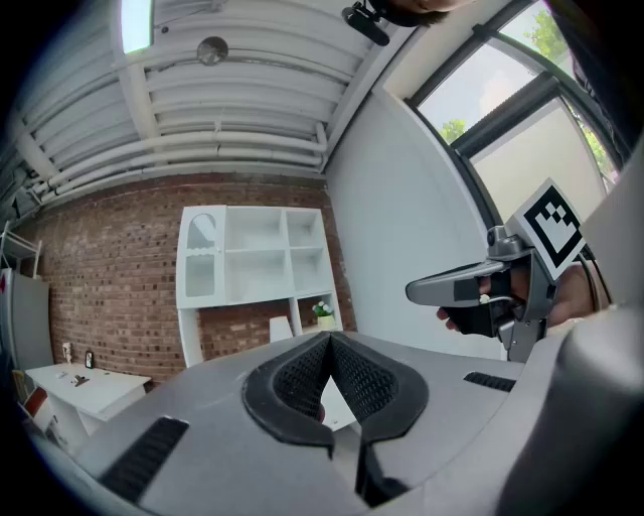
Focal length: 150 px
Point <296, 182> — depth?
Point <296, 182> sits 1592mm from the camera.
I'm wondering how far point <450, 181> is from point <381, 258>.
The direct distance between point <381, 258> and point <450, 181> works out to 690mm.
delta depth point <234, 261> vs point <424, 134>?
Along the optical axis, point <234, 261> is offset behind point <424, 134> by 330mm.
Can you tell how far point <381, 258> is from the camera?
Point <381, 258> is at a depth of 1129mm.
i need the depth for point <450, 181>
The distance between the lens and point <450, 181> is 649mm.
Where along the depth axis is point <296, 361>, counting from the camera?
The distance from the camera to point <296, 361> comes out to 71mm.
From this vantage point, how far off is point <190, 295>?
Along the camera's viewing axis, point <190, 295> is 690mm out.
need distance point <234, 261> to point <190, 295>
The straight-line distance between point <234, 261> and point <190, 295> is 409mm.
